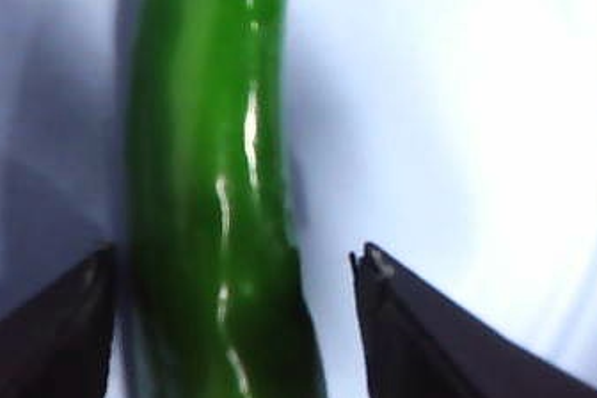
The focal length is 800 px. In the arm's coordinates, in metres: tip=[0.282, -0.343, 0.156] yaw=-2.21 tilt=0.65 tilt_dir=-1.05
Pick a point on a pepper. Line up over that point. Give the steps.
Pepper: pixel (217, 182)
Spot straight below the gripper: (238, 272)
Gap right in the picture ≈ -0.007 m
Gap up in the picture ≈ 0.013 m
Picture right, in the arm's axes = (cos(yaw), sin(yaw)) = (cos(-2.21), sin(-2.21)) = (-0.597, -0.803)
Picture up, in the arm's axes = (-sin(yaw), cos(yaw)) = (0.803, -0.597)
Move = gap right × picture right + gap up × picture up = -0.007 × (-0.597, -0.803) + 0.013 × (0.803, -0.597) = (0.015, -0.002) m
Target = tip + move = (0.282, -0.343) + (0.015, -0.002) = (0.297, -0.345) m
Distance to move = √(0.015² + (-0.002)²) = 0.015 m
Lined up to begin with (within 0.02 m)? 0.015 < 0.02, so yes
